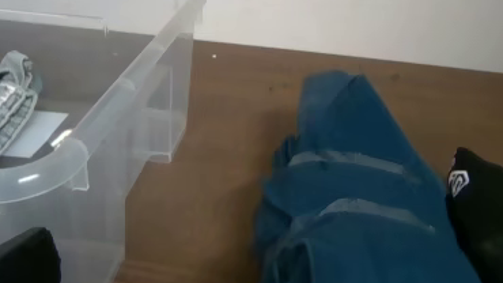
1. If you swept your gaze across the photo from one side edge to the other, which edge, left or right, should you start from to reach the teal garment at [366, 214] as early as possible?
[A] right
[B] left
[A] right
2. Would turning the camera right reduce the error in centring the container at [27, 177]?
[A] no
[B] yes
[A] no
